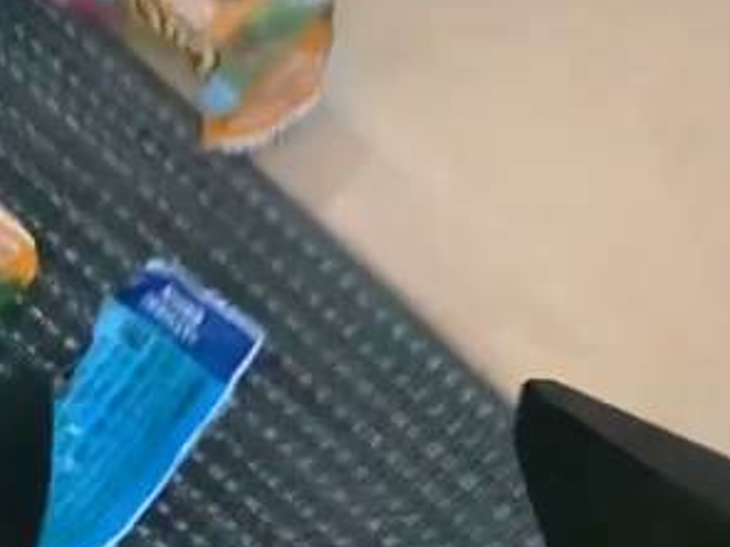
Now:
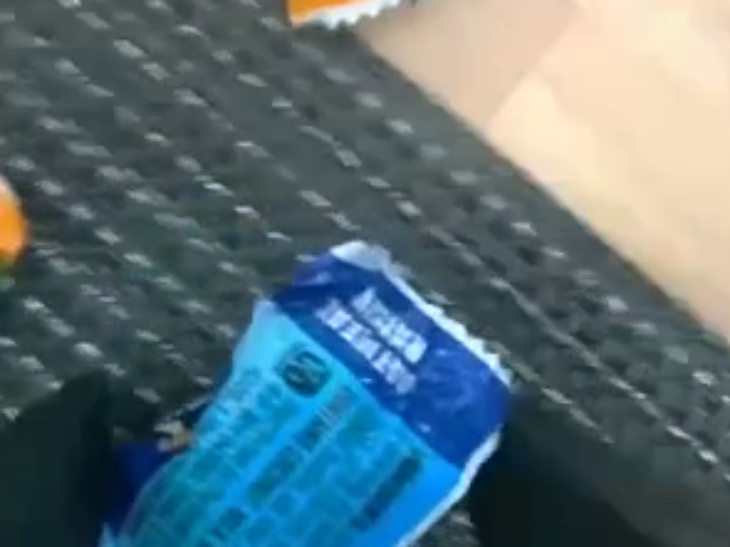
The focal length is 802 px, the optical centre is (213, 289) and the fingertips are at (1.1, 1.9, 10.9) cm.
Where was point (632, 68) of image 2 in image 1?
[403, 187]
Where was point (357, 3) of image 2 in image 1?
[241, 139]
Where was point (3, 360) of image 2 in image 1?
[13, 347]
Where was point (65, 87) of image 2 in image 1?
[67, 177]
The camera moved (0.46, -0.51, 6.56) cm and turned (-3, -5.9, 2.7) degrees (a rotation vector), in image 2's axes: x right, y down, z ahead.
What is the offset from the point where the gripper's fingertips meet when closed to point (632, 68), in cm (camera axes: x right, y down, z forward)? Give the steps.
Same point in image 1: (403, 187)
Lens distortion: small
With the camera's turn undone = (403, 187) rotated by (3, 5.9, -2.7) degrees = (488, 129)
Parallax in x = 488 - 632 = -144 px
Pixels from centre = 488 - 213 = 275 px
Depth = (focal length × move right - pixels from centre × move ahead) / parallax = (802 × 0.46 - 275 × 6.56) / (-144) = (368.92 - 1804) / (-144) = -1435.08 / (-144) = 10.0 cm
Right of the camera = (x - centre x) × depth / focal length = (632 - 213) × 10.0 / 802 = 5.2 cm
Down from the camera = (y - centre y) × depth / focal length = (68 - 289) × 10.0 / 802 = -2.8 cm
Offset = (right, down, depth) - fingertips = (5.2, -2.8, 10.0) - (1.1, 1.9, 10.9) = (4.1, -4.7, -0.9) cm
Would the fingertips close on that exact spot? no
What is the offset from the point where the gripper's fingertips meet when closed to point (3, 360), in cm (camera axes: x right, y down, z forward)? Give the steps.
Same point in image 1: (13, 347)
Lens distortion: small
With the camera's turn undone = (13, 347) rotated by (3, 5.9, -2.7) degrees = (101, 311)
Parallax in x = 101 - 3 = 98 px
Pixels from centre = 101 - 213 = -112 px
Depth = (focal length × move right - pixels from centre × move ahead) / parallax = (802 × 0.46 - (-112) × 6.56) / 98 = (368.92 - (-734.72)) / 98 = 1103.64 / 98 = 11.3 cm
Right of the camera = (x - centre x) × depth / focal length = (3 - 213) × 11.3 / 802 = -3.0 cm
Down from the camera = (y - centre y) × depth / focal length = (360 - 289) × 11.3 / 802 = 1.0 cm
Offset = (right, down, depth) - fingertips = (-3.0, 1.0, 11.3) - (1.1, 1.9, 10.9) = (-4.1, -0.9, 0.4) cm
Would the fingertips close on that exact spot? maybe
